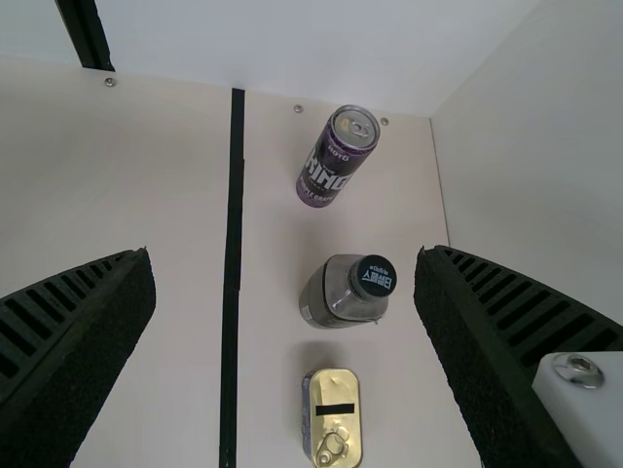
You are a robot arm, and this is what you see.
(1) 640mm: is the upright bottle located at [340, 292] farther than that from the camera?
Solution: No
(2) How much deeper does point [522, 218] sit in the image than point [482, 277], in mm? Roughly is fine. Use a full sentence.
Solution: Point [522, 218] is farther from the camera than point [482, 277] by 354mm.
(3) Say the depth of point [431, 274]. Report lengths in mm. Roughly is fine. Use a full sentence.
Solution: Point [431, 274] lies at roughly 97mm from the camera.
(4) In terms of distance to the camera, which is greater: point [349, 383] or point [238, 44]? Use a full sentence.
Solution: Of point [349, 383] and point [238, 44], the camera is farther from point [238, 44].
